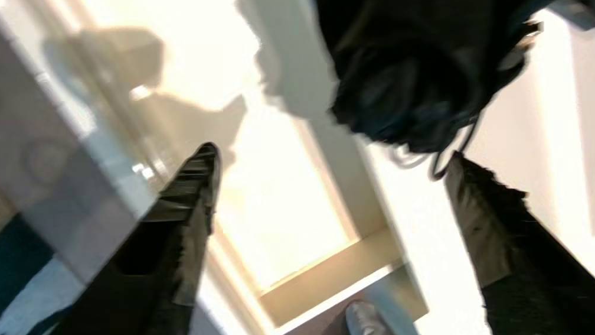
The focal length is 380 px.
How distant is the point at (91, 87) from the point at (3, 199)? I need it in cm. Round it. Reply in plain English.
In the real scene, the point at (3, 199) and the point at (91, 87) are separated by 45 centimetres, point to point.
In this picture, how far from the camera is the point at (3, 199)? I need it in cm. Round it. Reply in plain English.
The camera sees the point at (3, 199) at a depth of 61 centimetres.
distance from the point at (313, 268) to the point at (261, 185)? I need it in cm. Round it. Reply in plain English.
Taking depth into account, the point at (313, 268) and the point at (261, 185) are 13 centimetres apart.
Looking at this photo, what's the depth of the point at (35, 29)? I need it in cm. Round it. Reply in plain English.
The distance from the camera to the point at (35, 29) is 27 centimetres.
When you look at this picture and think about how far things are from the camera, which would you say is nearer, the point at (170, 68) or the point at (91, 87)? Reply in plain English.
Measured from the camera, the closer of the point at (170, 68) and the point at (91, 87) is the point at (91, 87).
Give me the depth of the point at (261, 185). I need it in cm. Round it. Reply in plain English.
The range from the camera to the point at (261, 185) is 42 centimetres.
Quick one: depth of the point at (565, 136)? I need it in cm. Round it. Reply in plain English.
The camera is separated from the point at (565, 136) by 37 centimetres.
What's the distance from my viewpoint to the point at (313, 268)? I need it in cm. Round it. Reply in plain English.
The point at (313, 268) lies at roughly 47 centimetres from the camera.
